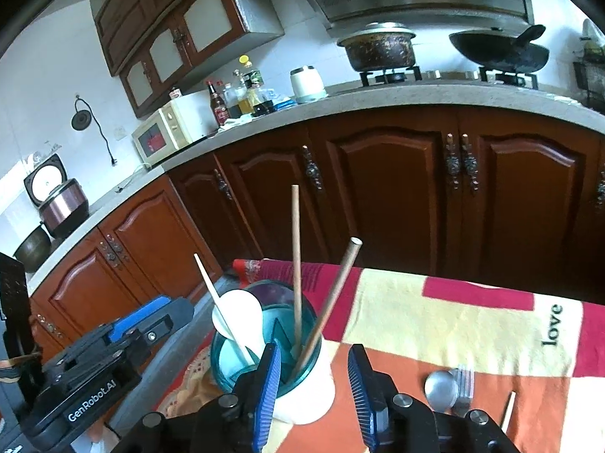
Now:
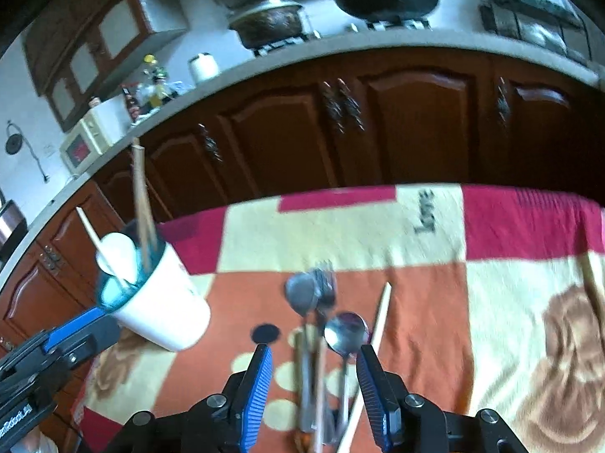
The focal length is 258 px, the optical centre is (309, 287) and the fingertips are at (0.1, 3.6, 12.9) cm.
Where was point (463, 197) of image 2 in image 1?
[582, 316]
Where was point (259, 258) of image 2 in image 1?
[393, 339]
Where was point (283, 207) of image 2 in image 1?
[429, 291]
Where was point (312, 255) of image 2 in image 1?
[451, 350]
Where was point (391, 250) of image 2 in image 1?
[520, 359]
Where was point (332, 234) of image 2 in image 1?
[472, 333]
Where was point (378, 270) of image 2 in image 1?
[507, 376]
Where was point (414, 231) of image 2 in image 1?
[541, 343]
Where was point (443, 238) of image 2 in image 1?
[561, 353]
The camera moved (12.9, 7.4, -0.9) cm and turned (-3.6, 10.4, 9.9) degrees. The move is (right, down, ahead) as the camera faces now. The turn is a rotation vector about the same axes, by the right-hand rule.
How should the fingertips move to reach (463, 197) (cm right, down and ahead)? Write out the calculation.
Match in image 1: (582, 316)
Lens distortion: too large to triangulate
Depth ≈ 25.8 cm
Right of the camera ≈ 18.5 cm
Down from the camera ≈ -10.9 cm
Offset = (right, down, depth) − fingertips = (18.5, -10.9, 25.8) − (0.1, 3.6, 12.9) = (18.4, -14.5, 12.9) cm
Between the fingers? no
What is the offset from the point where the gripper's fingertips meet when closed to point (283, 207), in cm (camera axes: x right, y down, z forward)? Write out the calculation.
Match in image 1: (429, 291)
Lens distortion: too large to triangulate
Depth ≈ 34.6 cm
Right of the camera ≈ -3.6 cm
Down from the camera ≈ -11.2 cm
Offset = (right, down, depth) − fingertips = (-3.6, -11.2, 34.6) − (0.1, 3.6, 12.9) = (-3.7, -14.8, 21.7) cm
Between the fingers? no
